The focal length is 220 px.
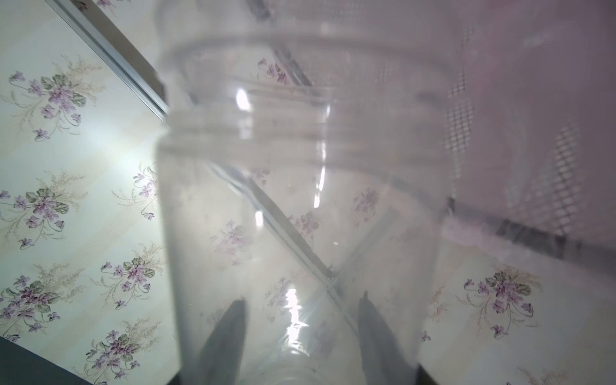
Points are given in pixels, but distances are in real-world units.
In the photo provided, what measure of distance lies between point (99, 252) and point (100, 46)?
40.4 centimetres

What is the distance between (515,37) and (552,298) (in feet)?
1.670

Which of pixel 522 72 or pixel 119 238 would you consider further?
pixel 119 238

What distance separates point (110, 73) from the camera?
437mm

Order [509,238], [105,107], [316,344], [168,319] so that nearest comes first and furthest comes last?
[509,238] < [316,344] < [105,107] < [168,319]

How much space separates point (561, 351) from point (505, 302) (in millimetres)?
88

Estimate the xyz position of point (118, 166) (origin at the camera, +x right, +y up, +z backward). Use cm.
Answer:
(-40.5, 4.6, -47.2)

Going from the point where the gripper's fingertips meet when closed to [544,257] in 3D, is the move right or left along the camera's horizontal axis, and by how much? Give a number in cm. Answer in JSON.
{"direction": "right", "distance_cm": 8.9}

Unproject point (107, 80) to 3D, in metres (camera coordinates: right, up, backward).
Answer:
(-0.398, 0.207, -0.437)

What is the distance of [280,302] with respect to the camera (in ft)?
0.758

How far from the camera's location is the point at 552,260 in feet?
0.256

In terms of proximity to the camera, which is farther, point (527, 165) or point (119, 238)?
point (119, 238)

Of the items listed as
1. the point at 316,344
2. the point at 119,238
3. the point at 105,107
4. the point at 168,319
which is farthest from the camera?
the point at 168,319

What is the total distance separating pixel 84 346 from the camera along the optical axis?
1.686 feet

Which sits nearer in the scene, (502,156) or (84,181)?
(502,156)

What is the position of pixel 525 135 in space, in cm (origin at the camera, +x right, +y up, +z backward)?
(9.7, 2.2, -9.5)

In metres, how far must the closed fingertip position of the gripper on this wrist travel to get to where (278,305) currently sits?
0.151

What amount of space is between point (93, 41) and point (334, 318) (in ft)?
1.928

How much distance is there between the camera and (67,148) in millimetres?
439

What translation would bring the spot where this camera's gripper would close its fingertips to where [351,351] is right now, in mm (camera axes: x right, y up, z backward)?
(65, -160, -204)

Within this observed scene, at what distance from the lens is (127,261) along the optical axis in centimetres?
51.2

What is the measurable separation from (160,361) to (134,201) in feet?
1.346

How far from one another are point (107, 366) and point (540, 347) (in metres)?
0.914

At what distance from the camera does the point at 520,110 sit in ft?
0.327

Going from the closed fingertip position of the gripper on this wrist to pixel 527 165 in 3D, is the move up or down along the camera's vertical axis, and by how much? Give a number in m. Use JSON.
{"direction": "up", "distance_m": 0.060}

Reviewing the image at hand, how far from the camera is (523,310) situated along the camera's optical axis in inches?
15.83

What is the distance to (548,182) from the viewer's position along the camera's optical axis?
8.4 cm
